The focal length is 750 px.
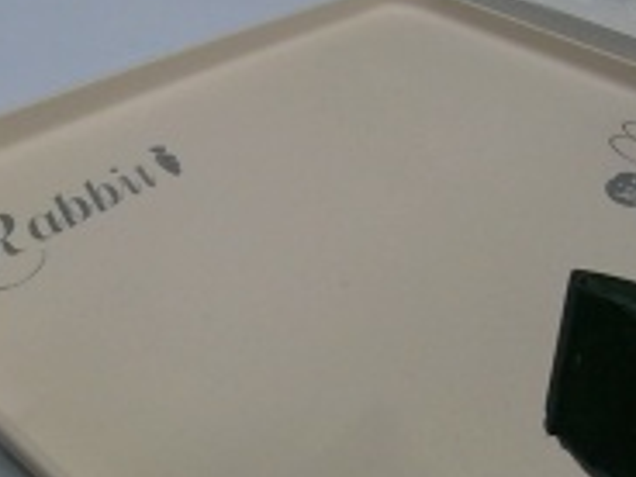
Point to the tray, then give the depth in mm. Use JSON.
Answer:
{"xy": [364, 316], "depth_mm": 236}

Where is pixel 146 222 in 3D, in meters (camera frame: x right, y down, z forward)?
(-0.058, -0.005, 0.250)

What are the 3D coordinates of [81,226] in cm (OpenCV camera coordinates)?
(-7.9, -0.4, 24.1)

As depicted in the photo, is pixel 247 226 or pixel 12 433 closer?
pixel 12 433

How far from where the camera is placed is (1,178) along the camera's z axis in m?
0.25

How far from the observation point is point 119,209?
0.25m

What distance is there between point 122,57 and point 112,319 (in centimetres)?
18.6

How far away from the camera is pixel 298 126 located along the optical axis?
1.063 feet

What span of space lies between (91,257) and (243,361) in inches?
2.42

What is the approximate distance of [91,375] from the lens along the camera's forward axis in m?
0.19

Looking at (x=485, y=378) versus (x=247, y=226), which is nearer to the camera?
(x=485, y=378)

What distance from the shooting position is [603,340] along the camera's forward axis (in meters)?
0.10

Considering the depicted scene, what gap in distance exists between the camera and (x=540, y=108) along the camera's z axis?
1.264 ft

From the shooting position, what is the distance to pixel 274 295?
0.23 meters

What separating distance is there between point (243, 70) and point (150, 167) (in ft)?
0.32

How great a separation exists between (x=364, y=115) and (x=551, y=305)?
12.6cm

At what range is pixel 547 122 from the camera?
0.37 metres

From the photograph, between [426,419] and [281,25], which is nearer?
[426,419]
